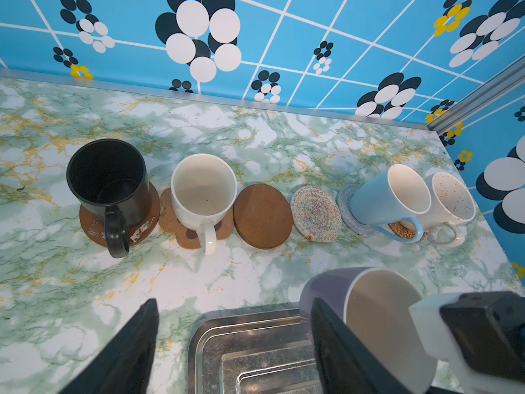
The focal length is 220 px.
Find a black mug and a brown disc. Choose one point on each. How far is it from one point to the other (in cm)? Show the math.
Black mug: pixel (107, 173), depth: about 30.9 cm
Brown disc: pixel (262, 212), depth: about 39.0 cm
Gap in the image plane: about 23.9 cm
Depth gap = 39.0 - 30.9 = 8.1 cm
Distance = sqrt(gap in the image plane^2 + depth gap^2) = sqrt(23.9^2 + 8.1^2) = 25.2 cm
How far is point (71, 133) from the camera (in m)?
0.37
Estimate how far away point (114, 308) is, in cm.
28.9
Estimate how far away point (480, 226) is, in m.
0.53
